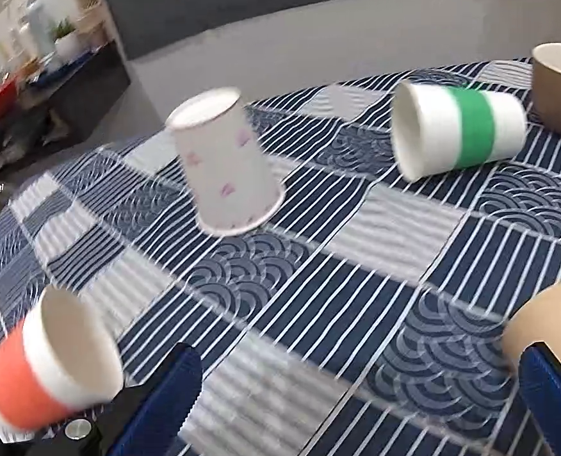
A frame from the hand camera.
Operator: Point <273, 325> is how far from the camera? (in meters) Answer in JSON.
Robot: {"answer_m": 0.228}
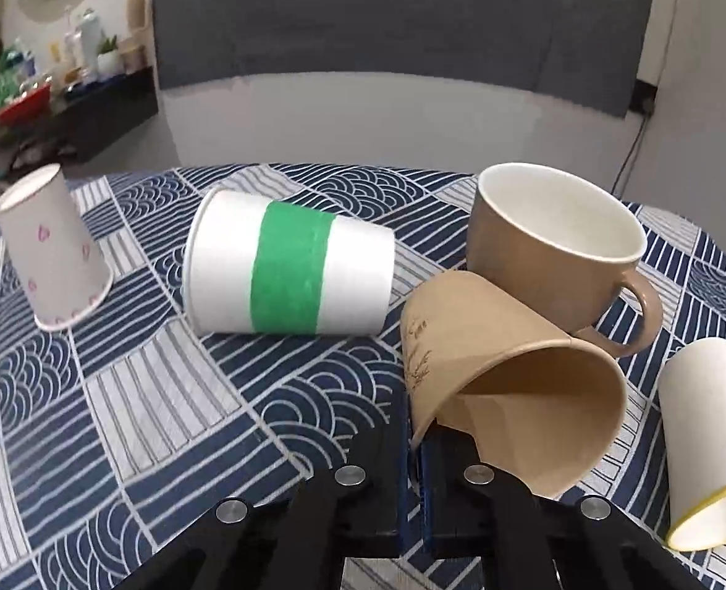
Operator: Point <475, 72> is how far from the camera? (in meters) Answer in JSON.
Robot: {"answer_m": 0.696}
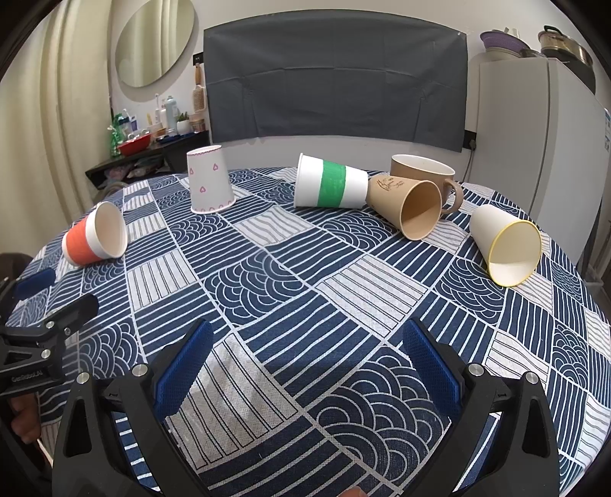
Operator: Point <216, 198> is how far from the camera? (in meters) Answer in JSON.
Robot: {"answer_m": 0.314}
